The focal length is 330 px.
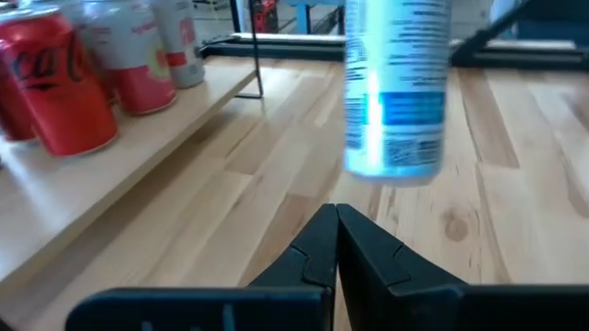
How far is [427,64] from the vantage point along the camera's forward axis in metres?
0.171

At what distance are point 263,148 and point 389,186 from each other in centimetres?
15.4

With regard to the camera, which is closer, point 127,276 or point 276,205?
point 127,276

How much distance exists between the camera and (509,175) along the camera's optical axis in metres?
0.321

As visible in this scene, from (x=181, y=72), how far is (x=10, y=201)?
0.234 metres

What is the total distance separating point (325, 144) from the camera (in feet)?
1.295

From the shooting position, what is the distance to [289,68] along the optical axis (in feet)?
2.042

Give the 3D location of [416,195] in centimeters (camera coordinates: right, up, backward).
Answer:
(11.5, -2.8, -30.8)

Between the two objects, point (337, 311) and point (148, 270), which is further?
point (148, 270)

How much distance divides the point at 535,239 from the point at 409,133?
168mm

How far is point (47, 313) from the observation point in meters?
0.237

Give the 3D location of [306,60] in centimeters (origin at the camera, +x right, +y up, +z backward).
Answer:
(2.4, 20.8, -65.6)

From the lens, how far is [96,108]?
0.310 meters

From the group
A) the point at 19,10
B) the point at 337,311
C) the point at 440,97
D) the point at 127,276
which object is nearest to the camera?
the point at 440,97

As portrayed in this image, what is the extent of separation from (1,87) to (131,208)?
0.505 feet

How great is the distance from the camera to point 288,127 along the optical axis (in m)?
0.435

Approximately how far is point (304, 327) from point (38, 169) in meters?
0.358

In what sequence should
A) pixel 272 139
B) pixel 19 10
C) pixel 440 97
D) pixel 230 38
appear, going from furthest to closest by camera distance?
pixel 230 38 → pixel 272 139 → pixel 19 10 → pixel 440 97

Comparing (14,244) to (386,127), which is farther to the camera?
(14,244)

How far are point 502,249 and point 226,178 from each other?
0.260 meters

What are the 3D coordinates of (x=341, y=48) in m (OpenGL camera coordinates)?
(0.093, 0.233, -0.653)

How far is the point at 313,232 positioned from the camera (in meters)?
0.082

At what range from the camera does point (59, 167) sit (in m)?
0.308
